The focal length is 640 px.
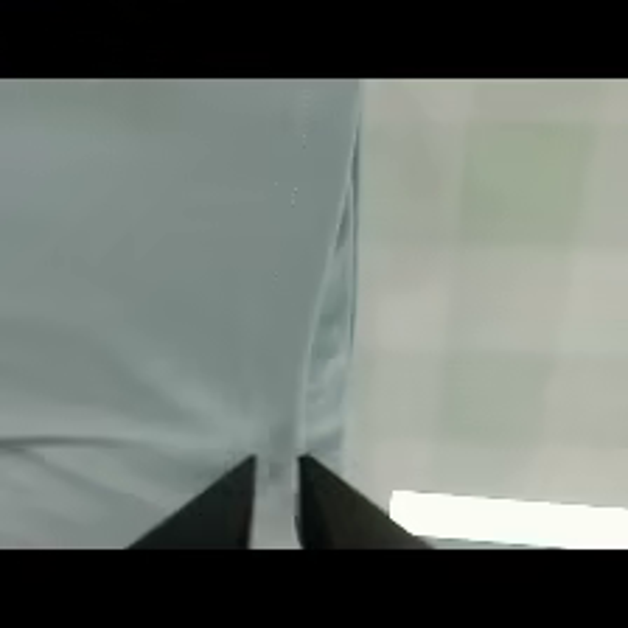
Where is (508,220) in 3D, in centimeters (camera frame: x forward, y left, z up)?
(22.1, -8.1, 4.5)

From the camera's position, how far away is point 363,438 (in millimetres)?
259

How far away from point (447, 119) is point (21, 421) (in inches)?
7.94

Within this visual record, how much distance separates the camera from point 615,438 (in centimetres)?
25.0

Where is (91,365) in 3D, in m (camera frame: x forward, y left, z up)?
(0.255, 0.072, -0.006)

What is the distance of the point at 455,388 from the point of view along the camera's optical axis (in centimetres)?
24.7

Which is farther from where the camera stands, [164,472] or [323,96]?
[164,472]

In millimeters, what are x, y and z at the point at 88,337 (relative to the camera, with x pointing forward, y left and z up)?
(249, 71, 5)

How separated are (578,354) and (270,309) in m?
0.115

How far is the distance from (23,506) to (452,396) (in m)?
0.192

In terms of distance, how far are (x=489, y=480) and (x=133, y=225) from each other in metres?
0.173

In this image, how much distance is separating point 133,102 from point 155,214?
0.038 m

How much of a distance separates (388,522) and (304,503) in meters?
0.039

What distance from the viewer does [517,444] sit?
0.254 metres

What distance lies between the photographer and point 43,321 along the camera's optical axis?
0.250 meters

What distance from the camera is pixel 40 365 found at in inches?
10.18

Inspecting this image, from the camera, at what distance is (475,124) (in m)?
0.209

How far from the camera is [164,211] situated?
0.229m

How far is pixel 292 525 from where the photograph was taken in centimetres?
28.0
